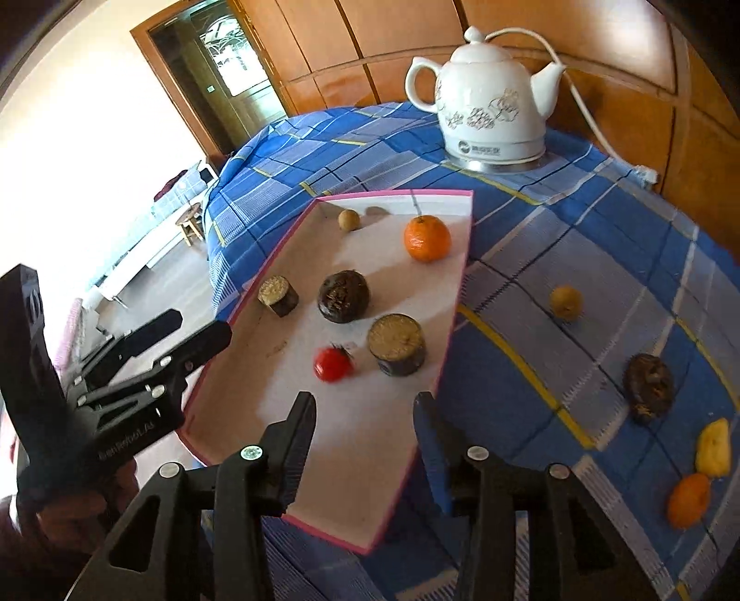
which is narrower irl: the small red tomato at [332, 364] or the orange at [428, 241]? Answer: the small red tomato
As seen in the frame, should the orange at [428, 241] be carried up or down to reach the tray at [363, 449]? Answer: down
Which vertical direction in the frame gets the small red tomato at [332, 364] over to the orange at [428, 241]? Answer: up
